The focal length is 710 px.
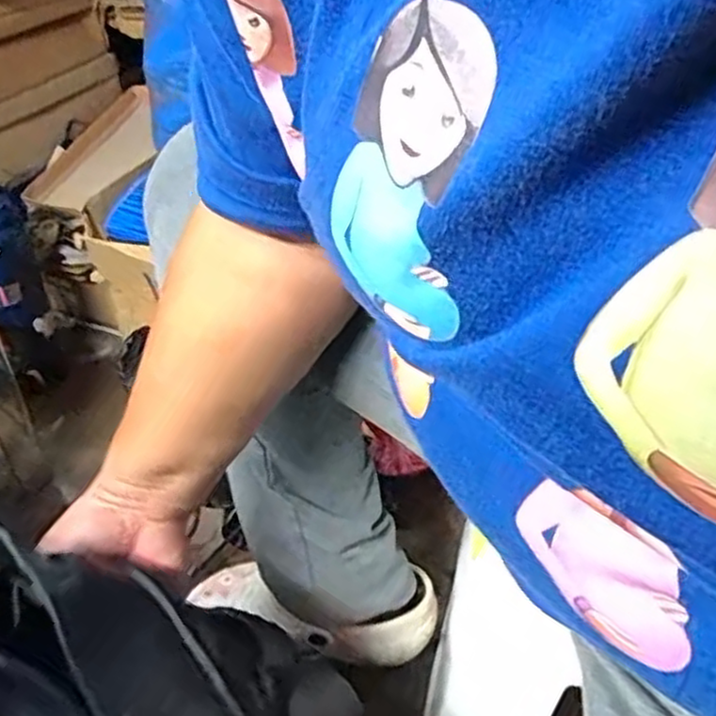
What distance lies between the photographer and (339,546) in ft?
1.88

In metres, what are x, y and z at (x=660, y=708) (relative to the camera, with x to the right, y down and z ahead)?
(0.099, 0.115, 0.251)

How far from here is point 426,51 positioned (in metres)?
0.16

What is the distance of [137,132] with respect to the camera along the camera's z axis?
1.14 m

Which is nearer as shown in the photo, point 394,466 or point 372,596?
point 372,596

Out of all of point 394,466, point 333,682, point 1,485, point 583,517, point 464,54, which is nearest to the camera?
point 464,54

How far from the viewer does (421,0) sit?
15.9 cm

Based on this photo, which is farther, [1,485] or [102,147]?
[102,147]

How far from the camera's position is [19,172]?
1.01 metres

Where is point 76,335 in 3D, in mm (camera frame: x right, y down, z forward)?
(-403, -33, 998)

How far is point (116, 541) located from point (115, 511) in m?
0.02

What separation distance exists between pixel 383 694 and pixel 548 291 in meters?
0.54

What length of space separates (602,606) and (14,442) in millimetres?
774

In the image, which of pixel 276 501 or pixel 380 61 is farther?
pixel 276 501

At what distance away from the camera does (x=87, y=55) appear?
109.0 cm

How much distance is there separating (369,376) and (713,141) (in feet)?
1.02

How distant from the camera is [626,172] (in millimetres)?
143

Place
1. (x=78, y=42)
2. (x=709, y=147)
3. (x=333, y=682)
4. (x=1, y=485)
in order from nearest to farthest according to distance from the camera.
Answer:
(x=709, y=147)
(x=333, y=682)
(x=1, y=485)
(x=78, y=42)

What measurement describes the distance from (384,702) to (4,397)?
50.7cm

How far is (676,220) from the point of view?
0.465 feet

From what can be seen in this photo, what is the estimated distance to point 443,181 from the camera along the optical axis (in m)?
0.16

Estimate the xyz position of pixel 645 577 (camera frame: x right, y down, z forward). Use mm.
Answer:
(72, 55, 189)

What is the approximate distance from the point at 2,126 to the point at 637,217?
3.412 ft
